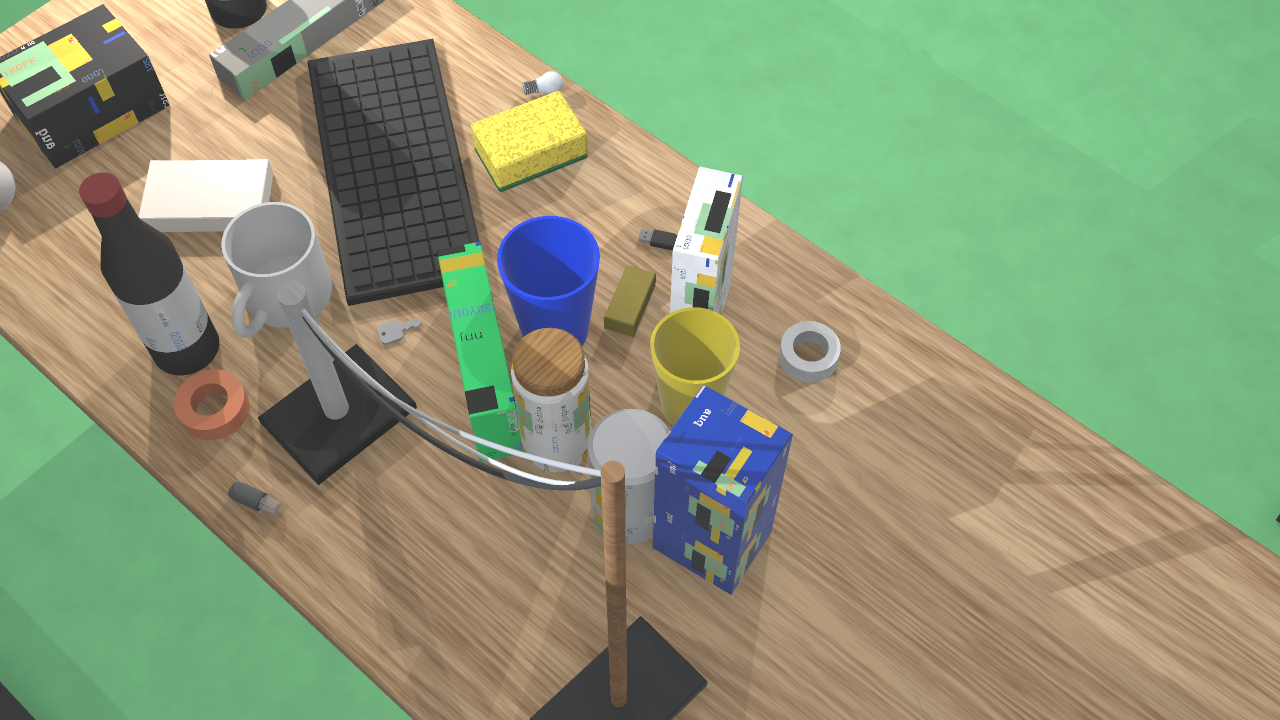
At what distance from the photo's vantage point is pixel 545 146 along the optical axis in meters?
1.29

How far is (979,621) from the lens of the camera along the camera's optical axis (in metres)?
1.09

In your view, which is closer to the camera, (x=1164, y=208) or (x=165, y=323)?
(x=165, y=323)

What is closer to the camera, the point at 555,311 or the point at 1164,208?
the point at 555,311

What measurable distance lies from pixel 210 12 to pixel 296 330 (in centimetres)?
53.8

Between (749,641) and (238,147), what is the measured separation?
27.57 inches

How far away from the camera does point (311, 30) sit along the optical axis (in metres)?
1.38

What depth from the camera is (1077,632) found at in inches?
42.90

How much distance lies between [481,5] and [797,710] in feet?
5.19

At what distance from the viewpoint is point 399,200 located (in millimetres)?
1291

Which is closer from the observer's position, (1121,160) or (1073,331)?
(1073,331)

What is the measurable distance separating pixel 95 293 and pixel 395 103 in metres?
0.34

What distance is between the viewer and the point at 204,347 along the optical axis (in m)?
1.19

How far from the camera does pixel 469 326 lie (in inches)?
44.84

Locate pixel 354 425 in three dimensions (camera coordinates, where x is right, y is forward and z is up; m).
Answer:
(-0.246, 1.165, -0.056)

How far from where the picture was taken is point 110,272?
3.552ft

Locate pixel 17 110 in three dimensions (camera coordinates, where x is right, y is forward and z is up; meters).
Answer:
(-0.592, 1.288, 0.237)
